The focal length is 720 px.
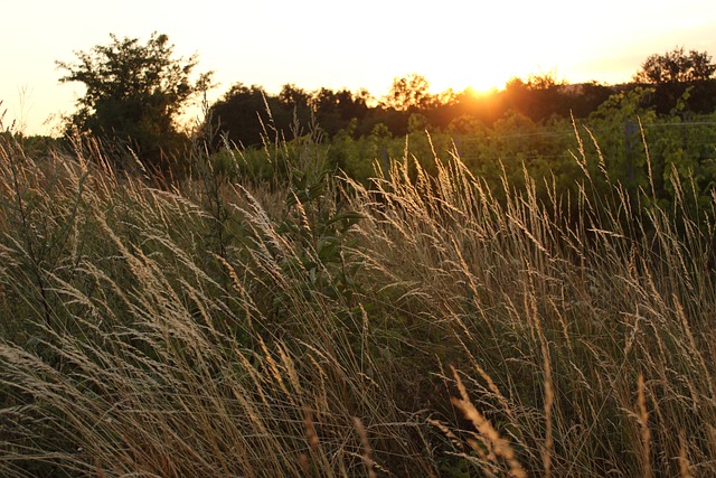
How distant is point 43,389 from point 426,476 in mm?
1353

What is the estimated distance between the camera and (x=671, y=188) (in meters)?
7.05

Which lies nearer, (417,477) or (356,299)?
(417,477)

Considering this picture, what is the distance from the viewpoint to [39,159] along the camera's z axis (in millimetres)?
8117

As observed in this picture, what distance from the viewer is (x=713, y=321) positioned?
3.24 m

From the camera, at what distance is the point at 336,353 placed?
3016 millimetres

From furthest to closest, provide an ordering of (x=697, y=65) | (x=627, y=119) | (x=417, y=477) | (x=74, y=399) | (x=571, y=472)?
1. (x=697, y=65)
2. (x=627, y=119)
3. (x=74, y=399)
4. (x=417, y=477)
5. (x=571, y=472)

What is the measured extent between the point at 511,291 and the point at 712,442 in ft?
5.59

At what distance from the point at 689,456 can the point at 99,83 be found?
74.2 ft

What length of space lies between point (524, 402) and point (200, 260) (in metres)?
2.02

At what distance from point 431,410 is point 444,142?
31.2 feet

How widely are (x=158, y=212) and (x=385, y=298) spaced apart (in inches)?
90.0

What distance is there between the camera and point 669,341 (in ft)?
9.95

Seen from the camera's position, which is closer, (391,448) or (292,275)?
(391,448)

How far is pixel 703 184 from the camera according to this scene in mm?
8273

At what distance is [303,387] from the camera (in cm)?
290

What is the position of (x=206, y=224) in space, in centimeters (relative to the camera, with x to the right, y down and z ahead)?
(-90, -9, 429)

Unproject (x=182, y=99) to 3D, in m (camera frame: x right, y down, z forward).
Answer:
(-4.93, -3.94, 20.38)

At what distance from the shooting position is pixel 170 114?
1955 centimetres

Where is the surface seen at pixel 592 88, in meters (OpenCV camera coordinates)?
(10.49, -6.71, 32.38)

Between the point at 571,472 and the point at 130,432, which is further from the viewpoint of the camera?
the point at 130,432

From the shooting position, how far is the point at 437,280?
149 inches

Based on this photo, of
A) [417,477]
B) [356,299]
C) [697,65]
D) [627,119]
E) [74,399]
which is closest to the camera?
[417,477]
